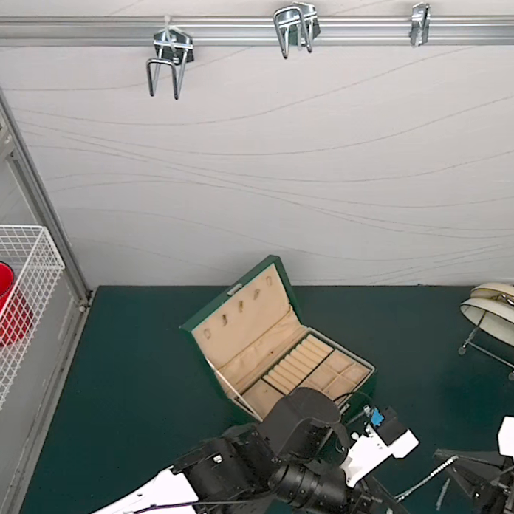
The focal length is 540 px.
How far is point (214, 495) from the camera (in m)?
0.502
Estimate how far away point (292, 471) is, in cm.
57.7
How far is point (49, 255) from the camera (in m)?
0.783
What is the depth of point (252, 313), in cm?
100.0
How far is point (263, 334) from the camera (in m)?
1.032
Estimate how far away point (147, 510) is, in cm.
48.1
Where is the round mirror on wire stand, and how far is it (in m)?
(512, 324), 0.942 m
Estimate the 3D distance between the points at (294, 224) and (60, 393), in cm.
57.7
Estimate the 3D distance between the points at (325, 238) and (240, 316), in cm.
29.1
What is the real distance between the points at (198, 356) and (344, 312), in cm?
31.3
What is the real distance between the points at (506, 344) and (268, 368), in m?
0.488
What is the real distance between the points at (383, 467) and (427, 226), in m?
0.703
